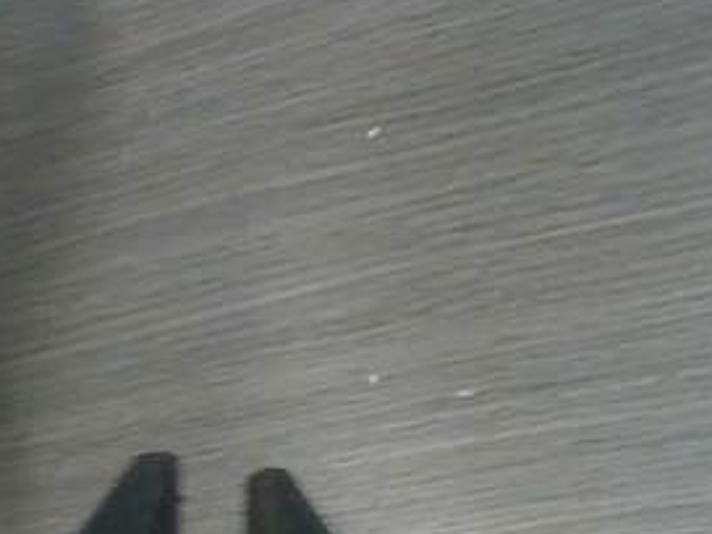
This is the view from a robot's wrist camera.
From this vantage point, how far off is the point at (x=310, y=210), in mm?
About 270 millimeters
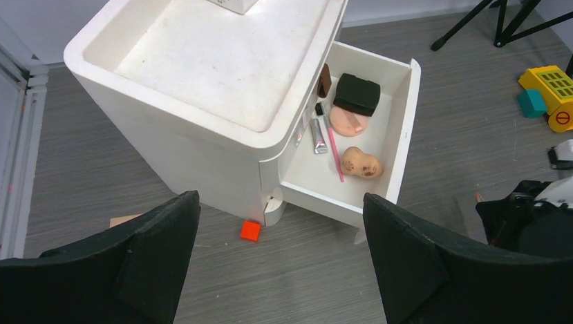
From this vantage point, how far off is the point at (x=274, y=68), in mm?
About 293 millimeters
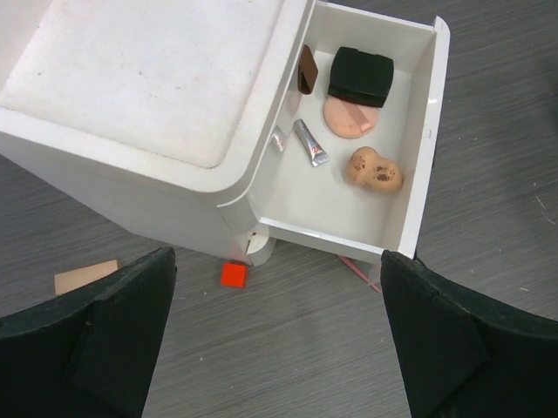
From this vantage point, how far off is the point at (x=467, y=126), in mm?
About 498 millimeters
